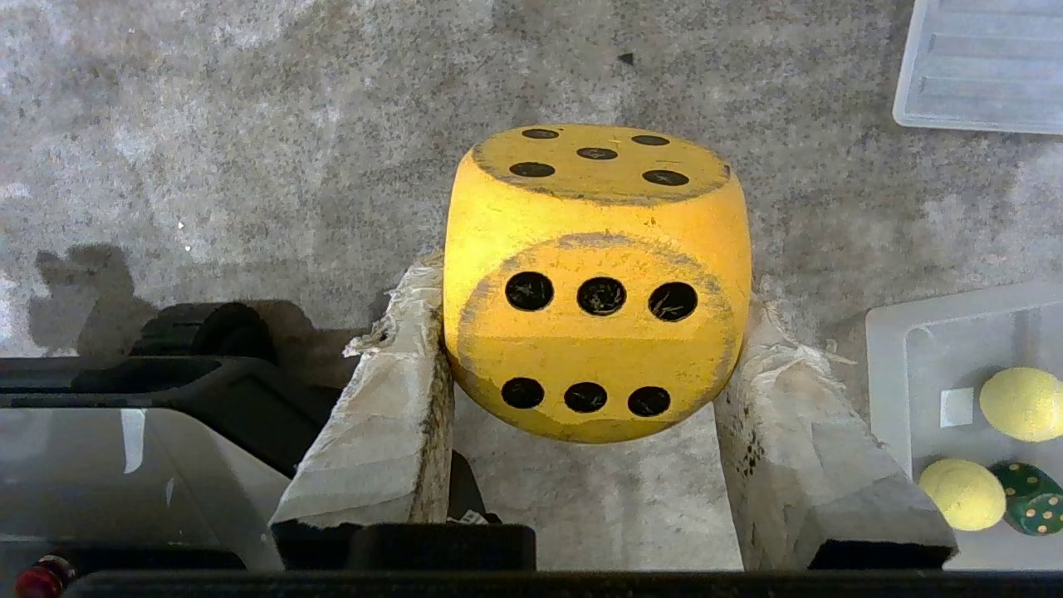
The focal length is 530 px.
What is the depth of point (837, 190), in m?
0.478
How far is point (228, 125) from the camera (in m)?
0.496
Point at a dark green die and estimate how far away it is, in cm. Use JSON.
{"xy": [1034, 497], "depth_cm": 49.1}
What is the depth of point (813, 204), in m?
0.482
